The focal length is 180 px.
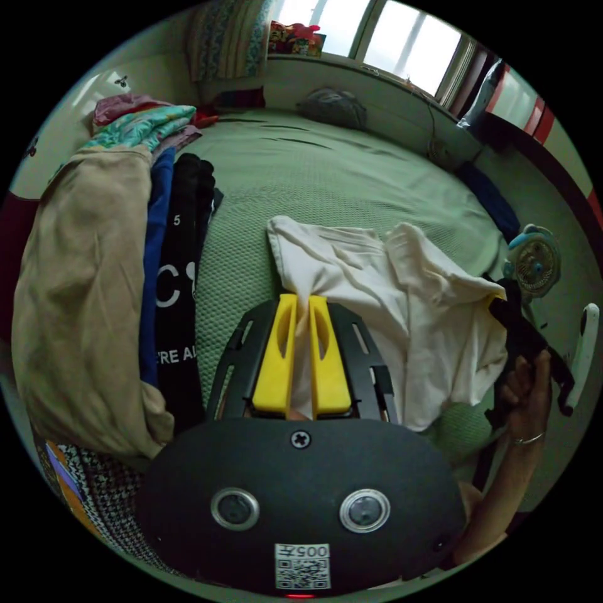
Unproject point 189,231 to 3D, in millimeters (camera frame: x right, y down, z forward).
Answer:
(-119, -78, 150)

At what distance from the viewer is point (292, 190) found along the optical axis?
0.313 m

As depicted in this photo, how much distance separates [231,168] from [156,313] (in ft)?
1.330

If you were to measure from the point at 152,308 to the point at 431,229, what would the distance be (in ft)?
1.819

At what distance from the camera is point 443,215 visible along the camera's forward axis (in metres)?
0.416

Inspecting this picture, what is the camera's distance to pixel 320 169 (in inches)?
14.61

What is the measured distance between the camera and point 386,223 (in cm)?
32.4

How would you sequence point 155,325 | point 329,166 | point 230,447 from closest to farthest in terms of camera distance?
point 230,447 → point 155,325 → point 329,166

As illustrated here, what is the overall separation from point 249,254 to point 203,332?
0.407 ft

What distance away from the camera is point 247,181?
1.016 feet

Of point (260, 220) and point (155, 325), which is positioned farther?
point (260, 220)

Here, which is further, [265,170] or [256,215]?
[265,170]

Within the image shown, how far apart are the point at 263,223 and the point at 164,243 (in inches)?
6.49

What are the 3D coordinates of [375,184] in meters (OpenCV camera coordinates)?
(0.193, -0.336, 0.392)

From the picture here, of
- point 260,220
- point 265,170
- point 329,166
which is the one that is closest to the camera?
point 260,220

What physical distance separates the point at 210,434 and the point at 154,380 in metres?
0.135

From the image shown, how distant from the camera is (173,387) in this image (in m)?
0.133

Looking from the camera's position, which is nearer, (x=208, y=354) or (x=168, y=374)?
(x=168, y=374)

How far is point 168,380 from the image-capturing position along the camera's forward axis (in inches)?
5.15

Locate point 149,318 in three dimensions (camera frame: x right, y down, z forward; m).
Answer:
(-0.142, 0.010, 0.124)

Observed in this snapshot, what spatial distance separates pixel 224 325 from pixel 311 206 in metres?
0.257

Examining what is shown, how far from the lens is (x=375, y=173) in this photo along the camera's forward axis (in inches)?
16.97

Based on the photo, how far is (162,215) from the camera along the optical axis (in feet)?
0.416
